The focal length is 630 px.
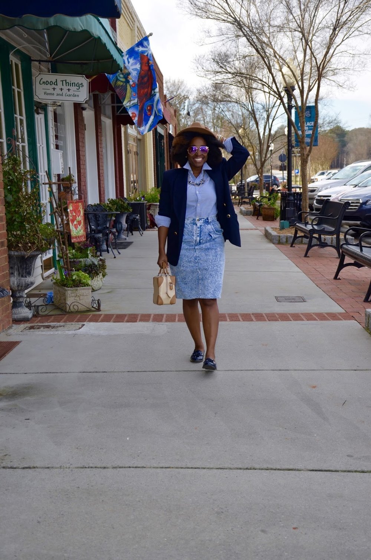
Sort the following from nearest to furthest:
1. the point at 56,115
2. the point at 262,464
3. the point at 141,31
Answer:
the point at 262,464 < the point at 56,115 < the point at 141,31

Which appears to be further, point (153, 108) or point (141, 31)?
point (141, 31)

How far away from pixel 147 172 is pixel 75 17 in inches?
703

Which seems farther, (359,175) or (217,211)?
(359,175)

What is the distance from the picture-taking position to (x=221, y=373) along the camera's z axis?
489 cm

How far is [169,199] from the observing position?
4.85 meters

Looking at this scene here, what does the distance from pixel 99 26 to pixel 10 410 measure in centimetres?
456

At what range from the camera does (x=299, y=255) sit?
447 inches

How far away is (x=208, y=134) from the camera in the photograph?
4770mm

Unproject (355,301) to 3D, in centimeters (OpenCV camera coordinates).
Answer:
(199, 26, 734)

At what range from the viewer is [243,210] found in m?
26.0

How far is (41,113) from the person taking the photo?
912 cm

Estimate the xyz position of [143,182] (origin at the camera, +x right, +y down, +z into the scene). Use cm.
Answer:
(-159, -369, 2372)

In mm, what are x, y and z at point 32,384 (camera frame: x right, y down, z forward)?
(-1134, 773, 4648)

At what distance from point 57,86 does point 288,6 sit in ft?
24.0

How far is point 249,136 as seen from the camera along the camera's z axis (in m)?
36.9

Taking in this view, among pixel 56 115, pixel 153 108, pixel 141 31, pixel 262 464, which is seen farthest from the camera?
pixel 141 31

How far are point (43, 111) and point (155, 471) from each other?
7.07 m

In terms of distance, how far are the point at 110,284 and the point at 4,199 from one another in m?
2.71

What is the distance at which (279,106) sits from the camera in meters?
27.1

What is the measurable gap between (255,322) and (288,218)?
10.0 meters

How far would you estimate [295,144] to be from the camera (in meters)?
28.9
